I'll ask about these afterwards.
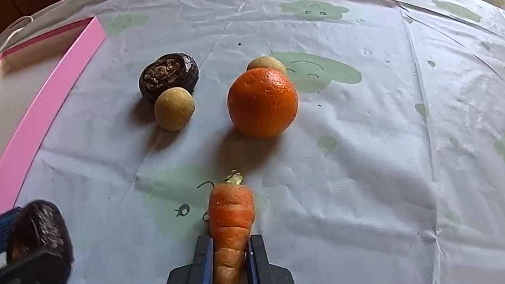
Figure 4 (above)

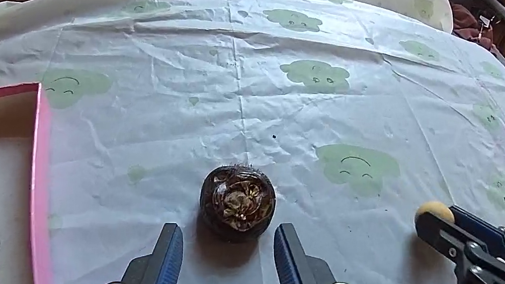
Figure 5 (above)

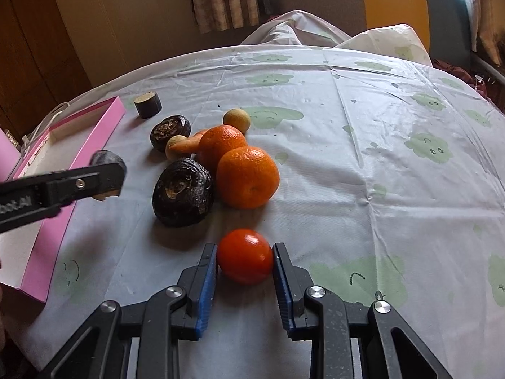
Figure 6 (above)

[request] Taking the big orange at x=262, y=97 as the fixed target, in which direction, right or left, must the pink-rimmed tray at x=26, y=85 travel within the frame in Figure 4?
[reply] right
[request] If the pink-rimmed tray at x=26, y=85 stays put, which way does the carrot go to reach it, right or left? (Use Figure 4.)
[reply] left
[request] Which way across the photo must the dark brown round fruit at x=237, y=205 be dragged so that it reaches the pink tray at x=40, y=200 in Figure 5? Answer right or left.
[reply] left
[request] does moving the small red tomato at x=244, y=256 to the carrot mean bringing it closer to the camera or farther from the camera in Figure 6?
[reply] farther
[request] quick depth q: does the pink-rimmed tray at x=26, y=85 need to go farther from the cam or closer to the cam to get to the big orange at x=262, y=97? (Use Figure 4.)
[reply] closer
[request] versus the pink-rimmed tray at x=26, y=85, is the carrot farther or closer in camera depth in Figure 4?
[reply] closer
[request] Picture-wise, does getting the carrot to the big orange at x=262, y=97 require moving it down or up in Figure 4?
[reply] up
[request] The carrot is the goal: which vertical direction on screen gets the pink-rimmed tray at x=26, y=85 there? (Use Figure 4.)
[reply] down
